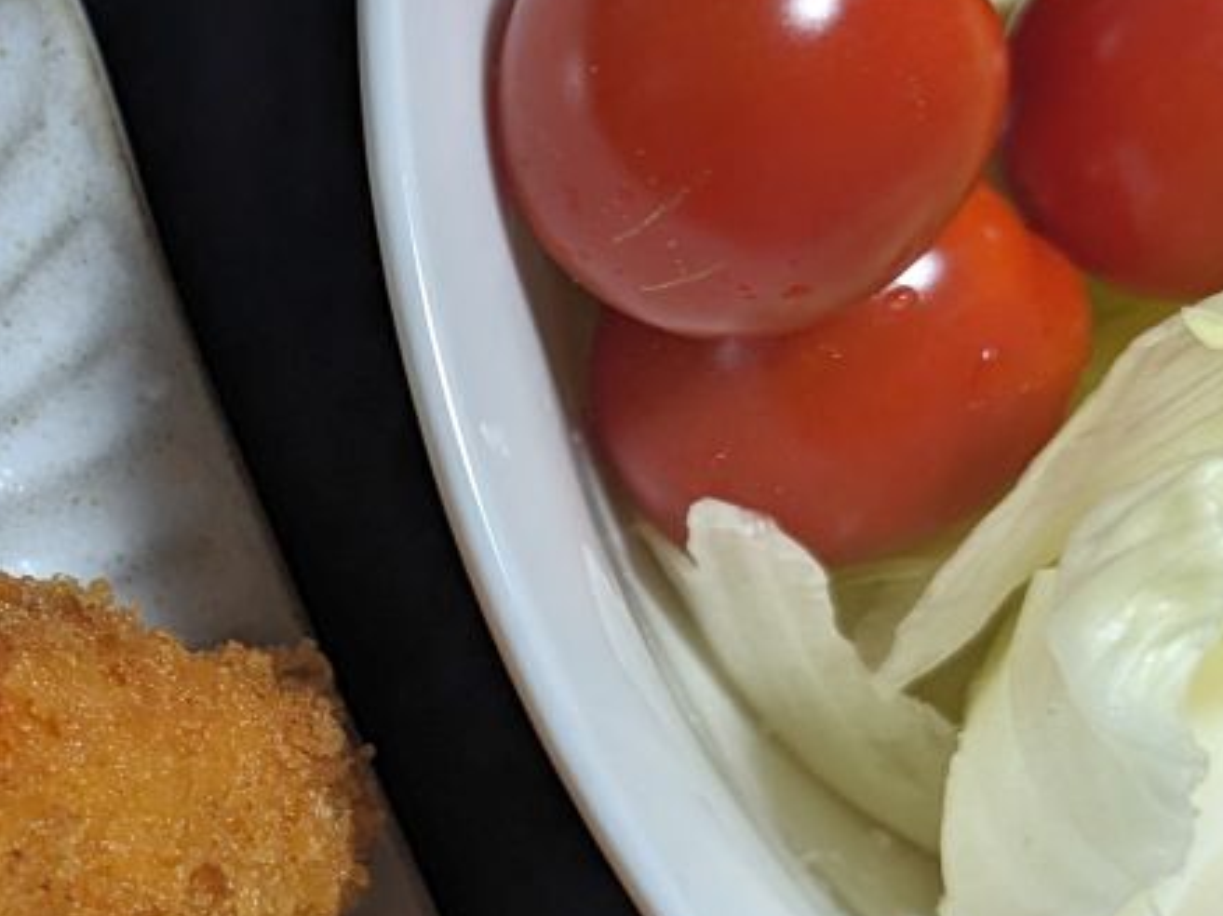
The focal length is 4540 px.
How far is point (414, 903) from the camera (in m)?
0.289
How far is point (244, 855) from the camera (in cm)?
27.2
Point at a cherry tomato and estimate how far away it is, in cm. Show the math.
Location: (741, 87)
Edges: (503, 168), (981, 4)
Span in pixels = sqrt((981 - 503)^2 + (168 - 4)^2) = 505 px
True span: about 2.9 cm
Depth = focal length * true span / span in pixels = 4540 * 2.9 / 505 = 26.1 cm
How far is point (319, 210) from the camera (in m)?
0.294
